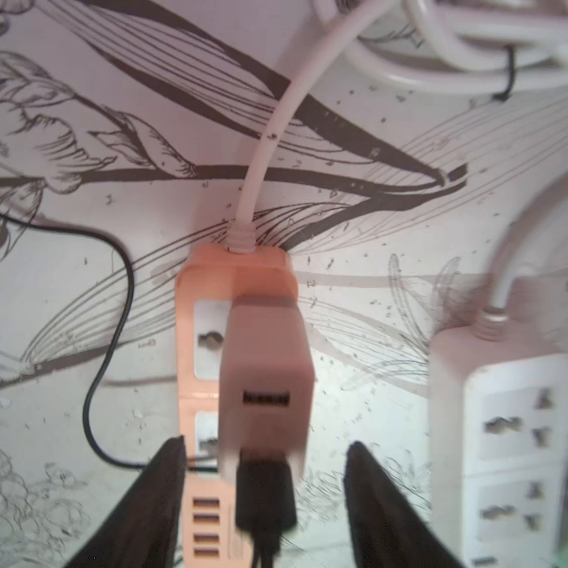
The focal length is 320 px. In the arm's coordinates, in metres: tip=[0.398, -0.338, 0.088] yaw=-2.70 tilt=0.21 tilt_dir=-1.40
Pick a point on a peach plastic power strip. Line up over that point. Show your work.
Peach plastic power strip: at (220, 275)
Spot straight below the gripper: (267, 458)
Gap right in the image ~ -0.015 m
Gap up in the image ~ 0.043 m
Image right, in the arm's axes = (cos(yaw), sin(yaw)) = (cos(-2.70), sin(-2.70)) = (-0.904, -0.427)
Image up, in the arm's axes = (-sin(yaw), cos(yaw)) = (0.427, -0.904)
Move = gap right * image right + gap up * image up = -0.015 * (-0.904, -0.427) + 0.043 * (0.427, -0.904) = (0.032, -0.032) m
Target = tip + move = (0.398, -0.338) + (0.032, -0.032) = (0.430, -0.370) m
Distance to move = sqrt(0.032**2 + (-0.032)**2) = 0.045 m
Lined up to begin with (within 0.02 m)? 0.045 >= 0.02, so no
